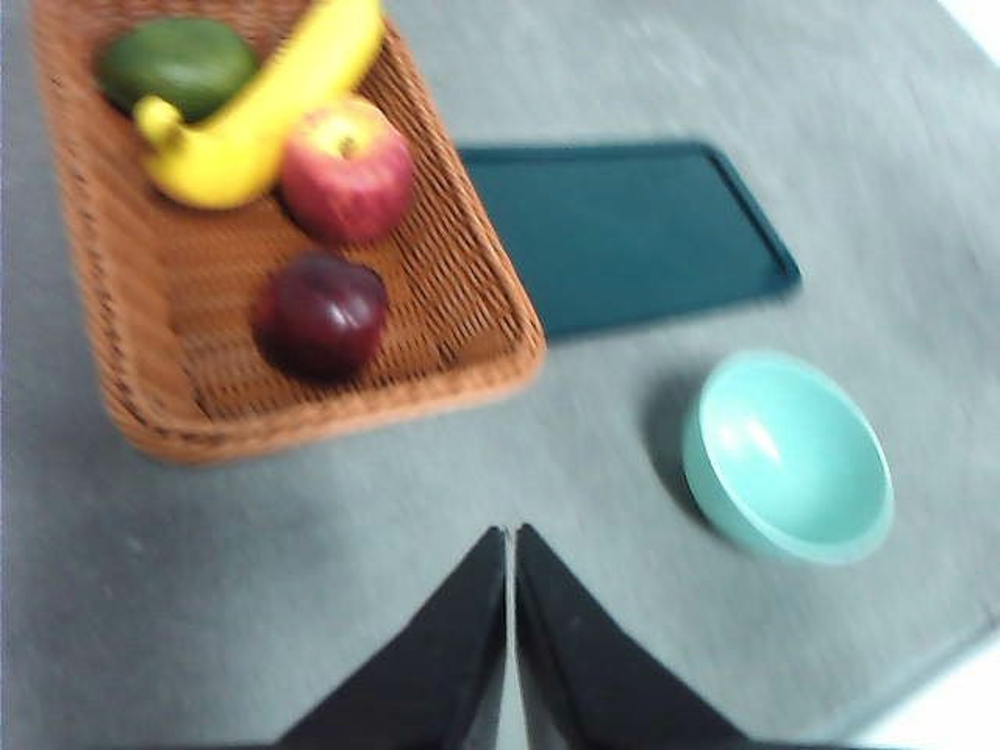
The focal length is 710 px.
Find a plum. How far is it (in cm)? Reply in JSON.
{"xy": [322, 313], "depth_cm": 32.1}
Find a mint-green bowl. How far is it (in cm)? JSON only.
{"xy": [789, 457], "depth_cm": 45.3}
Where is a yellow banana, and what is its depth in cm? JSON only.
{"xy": [258, 107], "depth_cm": 38.3}
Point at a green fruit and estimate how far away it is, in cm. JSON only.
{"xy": [177, 64], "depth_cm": 37.1}
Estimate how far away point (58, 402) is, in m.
0.326
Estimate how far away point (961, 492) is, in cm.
49.9
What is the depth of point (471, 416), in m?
0.396
